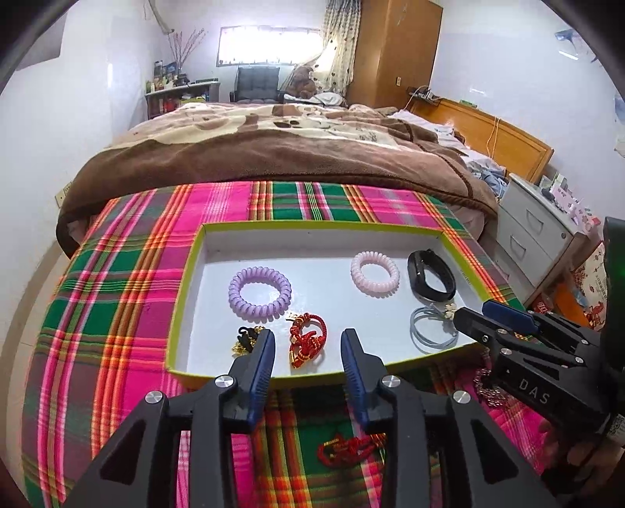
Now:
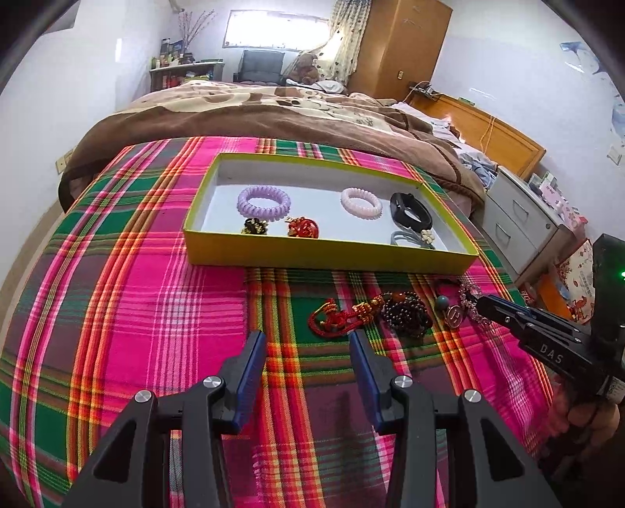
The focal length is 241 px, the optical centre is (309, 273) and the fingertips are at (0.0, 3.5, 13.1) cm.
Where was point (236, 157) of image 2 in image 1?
[224, 227]
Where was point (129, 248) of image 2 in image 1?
[118, 360]
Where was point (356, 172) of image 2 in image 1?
[368, 231]
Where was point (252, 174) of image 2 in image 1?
[245, 245]
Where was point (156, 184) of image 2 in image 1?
[139, 262]
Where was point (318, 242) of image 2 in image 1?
[325, 375]
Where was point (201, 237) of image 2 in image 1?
[187, 377]
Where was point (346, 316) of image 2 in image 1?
[357, 445]
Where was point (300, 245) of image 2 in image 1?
[305, 378]
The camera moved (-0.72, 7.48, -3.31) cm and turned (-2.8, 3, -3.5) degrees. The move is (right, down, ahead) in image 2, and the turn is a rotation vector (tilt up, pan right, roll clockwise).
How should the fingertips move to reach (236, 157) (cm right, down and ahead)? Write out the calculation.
Same point in image 1: (224, 227)
Lens distortion: too large to triangulate
Estimated depth ≈ 24.8 cm
Right of the camera ≈ -8.5 cm
Down from the camera ≈ -13.6 cm
Offset = (right, down, depth) − fingertips = (-8.5, -13.6, 24.8) − (0.0, 3.5, 13.1) = (-8.5, -17.1, 11.7) cm
Between the fingers? no
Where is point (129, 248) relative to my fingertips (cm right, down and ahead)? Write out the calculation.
Same point in image 1: (118, 360)
Lens distortion: too large to triangulate
Estimated depth ≈ 16.6 cm
Right of the camera ≈ -15.7 cm
Down from the camera ≈ -2.2 cm
Offset = (right, down, depth) − fingertips = (-15.7, -2.2, 16.6) − (0.0, 3.5, 13.1) = (-15.7, -5.7, 3.5) cm
Between the fingers? no
